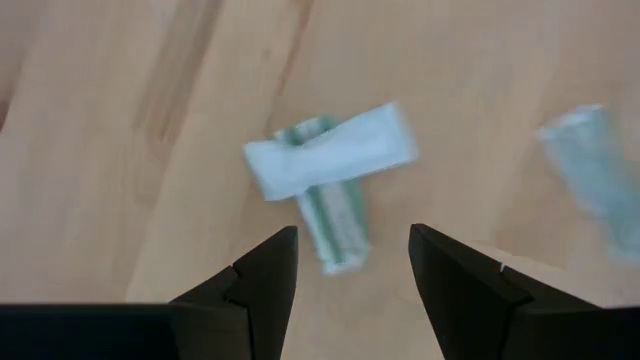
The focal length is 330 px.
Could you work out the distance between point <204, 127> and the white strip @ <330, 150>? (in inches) Roughly 2.8 inches in a straight line.
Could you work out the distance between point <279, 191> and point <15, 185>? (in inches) Roughly 5.9 inches in a straight line.
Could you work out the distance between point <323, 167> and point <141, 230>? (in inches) Roughly 4.3 inches in a straight line.
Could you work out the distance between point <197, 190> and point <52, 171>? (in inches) Roughly 3.3 inches in a straight line.
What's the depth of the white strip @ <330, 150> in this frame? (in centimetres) That's 17.7 centimetres.
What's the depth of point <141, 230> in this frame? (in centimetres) Looks like 18.2 centimetres.
